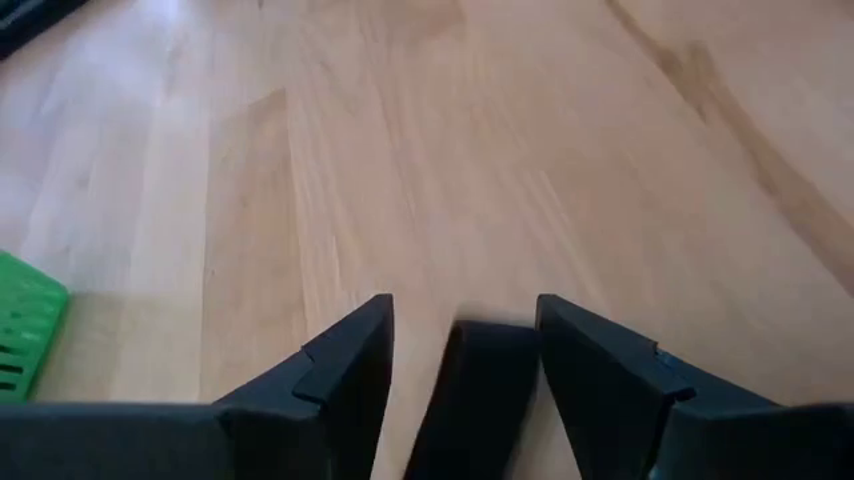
Aligning the TCP with the green basket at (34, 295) requires a shift to the left.
In the gripper's forward direction, the gap from the tips to the green basket measures 8.1 cm.
